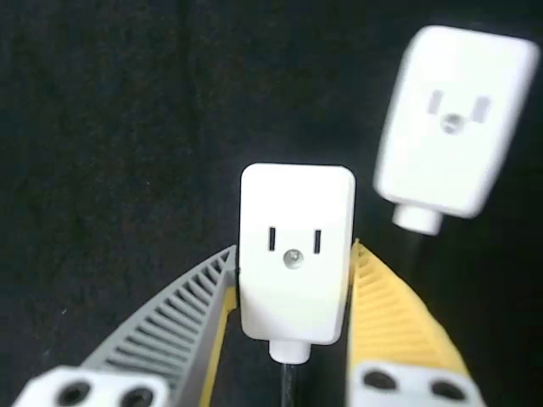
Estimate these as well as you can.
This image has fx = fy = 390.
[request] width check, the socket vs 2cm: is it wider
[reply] Yes
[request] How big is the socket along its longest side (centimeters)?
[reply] 5.5cm
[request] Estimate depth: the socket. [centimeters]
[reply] 10.6cm
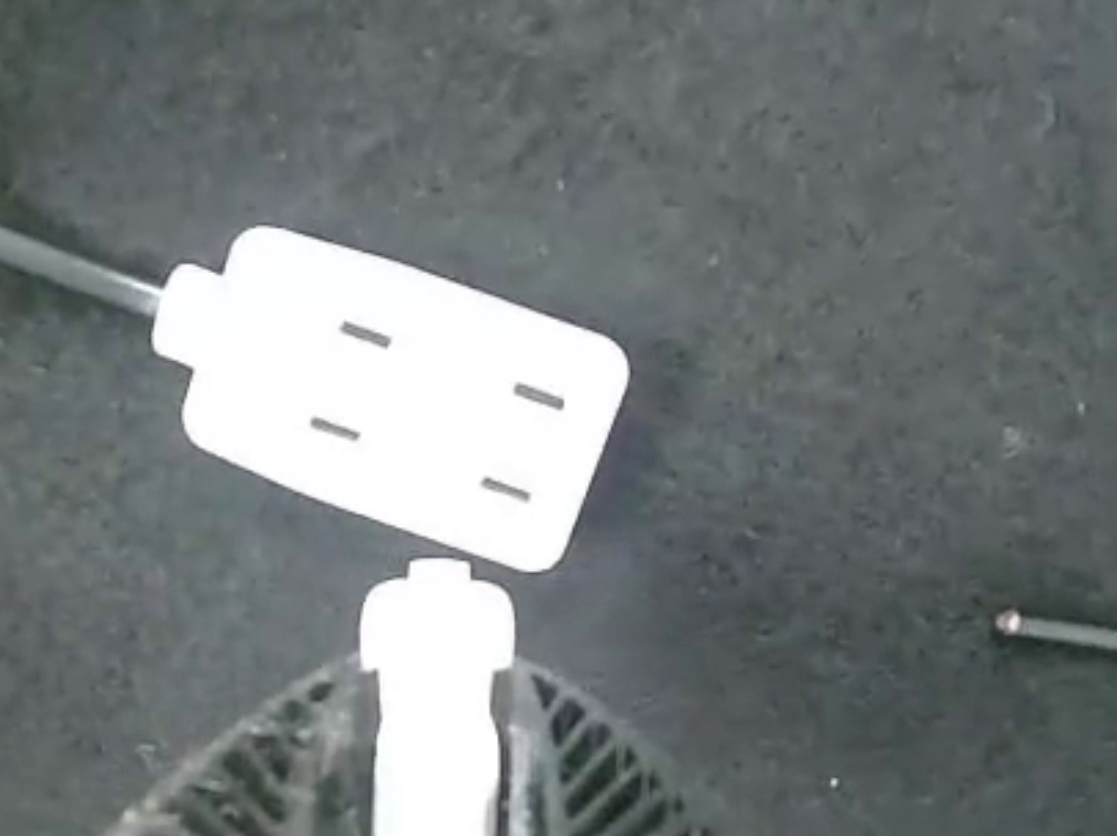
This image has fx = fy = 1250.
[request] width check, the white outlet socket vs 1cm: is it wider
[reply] Yes
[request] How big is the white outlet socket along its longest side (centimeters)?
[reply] 5.7cm
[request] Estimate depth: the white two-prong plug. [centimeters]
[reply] 12.5cm
